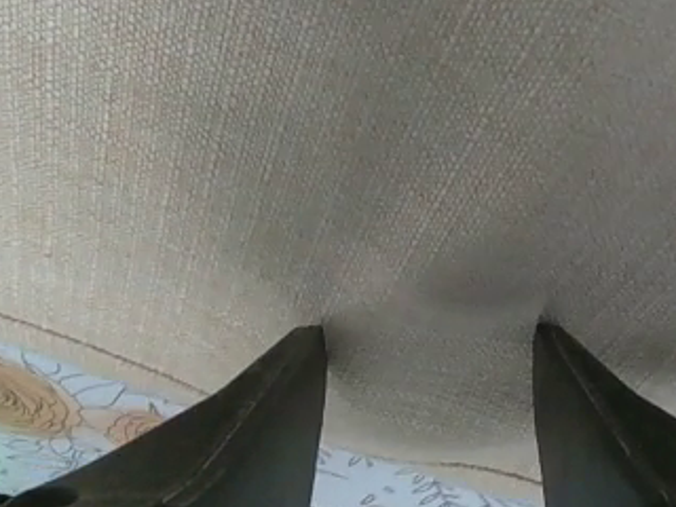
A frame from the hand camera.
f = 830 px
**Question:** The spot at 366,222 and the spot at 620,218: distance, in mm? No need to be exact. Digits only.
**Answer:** 40

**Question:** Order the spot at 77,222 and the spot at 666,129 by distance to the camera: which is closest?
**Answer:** spot at 666,129

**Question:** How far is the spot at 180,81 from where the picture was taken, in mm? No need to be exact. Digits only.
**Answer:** 120

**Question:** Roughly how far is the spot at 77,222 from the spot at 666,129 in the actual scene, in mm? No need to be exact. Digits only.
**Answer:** 100

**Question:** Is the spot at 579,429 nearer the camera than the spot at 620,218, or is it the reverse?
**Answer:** spot at 579,429

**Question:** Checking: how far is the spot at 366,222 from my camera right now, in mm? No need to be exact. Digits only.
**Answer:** 134

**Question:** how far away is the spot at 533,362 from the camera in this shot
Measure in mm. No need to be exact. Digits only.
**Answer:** 143

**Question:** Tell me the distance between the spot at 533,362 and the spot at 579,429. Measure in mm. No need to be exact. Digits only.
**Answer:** 44

